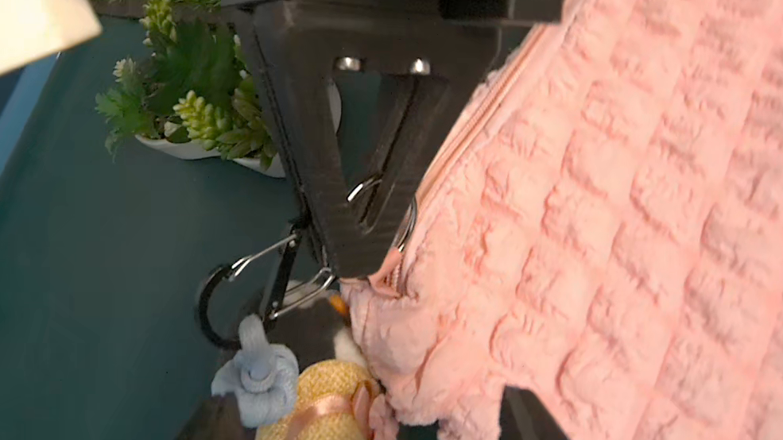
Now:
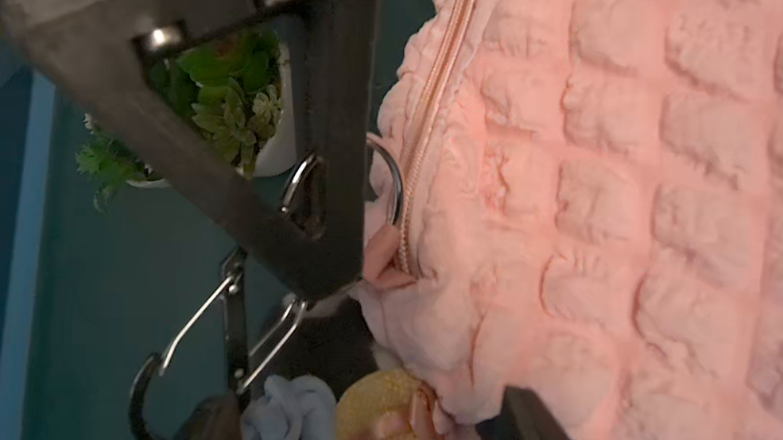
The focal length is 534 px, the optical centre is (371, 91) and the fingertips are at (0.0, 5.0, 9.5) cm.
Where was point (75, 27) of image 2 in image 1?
[311, 37]
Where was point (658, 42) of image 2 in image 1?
[628, 180]
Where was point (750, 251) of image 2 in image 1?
[655, 351]
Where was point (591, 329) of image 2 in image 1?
[522, 377]
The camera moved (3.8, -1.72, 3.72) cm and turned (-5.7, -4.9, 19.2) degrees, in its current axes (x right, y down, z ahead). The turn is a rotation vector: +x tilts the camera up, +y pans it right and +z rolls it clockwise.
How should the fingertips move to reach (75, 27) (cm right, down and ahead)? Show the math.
Match in image 1: (311, 37)
Lens distortion: small
Without the rotation = (311, 37) rotated by (5.7, 4.9, -19.2) degrees = (332, 0)
Shift in x = 332 − 75 = 257 px
Pixels from centre = 332 − 371 = -39 px
Depth = (focal length × move right − pixels from centre × move ahead) / shift = (534 × 3.8 − (-39) × 3.72) / 257 = (2029.2 − (-145.08)) / 257 = 2174.28 / 257 = 8.5 cm
Right of the camera = (x − centre x) × depth / focal length = (75 − 371) × 8.5 / 534 = -4.7 cm
Down from the camera = (y − centre y) × depth / focal length = (27 − 91) × 8.5 / 534 = -1.0 cm
From the fingertips = (right, down, depth) − fingertips = (-4.7, -1.0, 8.5) − (0.0, 5.0, 9.5) = (-4.7, -6.0, -1.0) cm
Between the fingers? no
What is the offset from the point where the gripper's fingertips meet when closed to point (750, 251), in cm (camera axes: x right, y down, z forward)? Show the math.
Match in image 1: (655, 351)
Lens distortion: small, but non-square pixels can throw off triangulation
Estimated depth ≈ 14.8 cm
Right of the camera ≈ 10.6 cm
Down from the camera ≈ 4.1 cm
From the fingertips = (right, down, depth) − fingertips = (10.6, 4.1, 14.8) − (0.0, 5.0, 9.5) = (10.6, -0.9, 5.3) cm
Between the fingers? no
